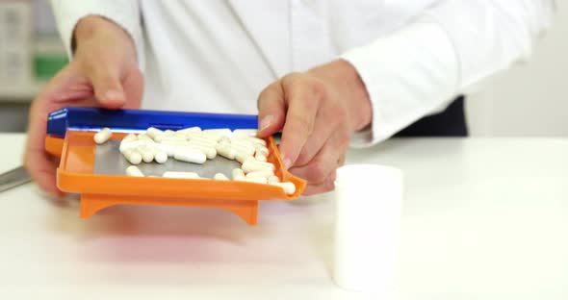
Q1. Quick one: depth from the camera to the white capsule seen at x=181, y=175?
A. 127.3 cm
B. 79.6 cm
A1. B.

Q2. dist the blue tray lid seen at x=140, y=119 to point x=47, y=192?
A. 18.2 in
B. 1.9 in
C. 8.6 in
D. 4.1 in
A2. D.

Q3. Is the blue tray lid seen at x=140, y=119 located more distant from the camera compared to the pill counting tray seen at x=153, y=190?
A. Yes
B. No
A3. A.

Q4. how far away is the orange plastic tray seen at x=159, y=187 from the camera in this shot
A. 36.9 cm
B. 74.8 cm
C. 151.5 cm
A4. B.

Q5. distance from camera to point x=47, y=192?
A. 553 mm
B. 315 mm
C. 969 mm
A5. C.

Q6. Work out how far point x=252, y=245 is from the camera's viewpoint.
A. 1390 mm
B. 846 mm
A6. B.

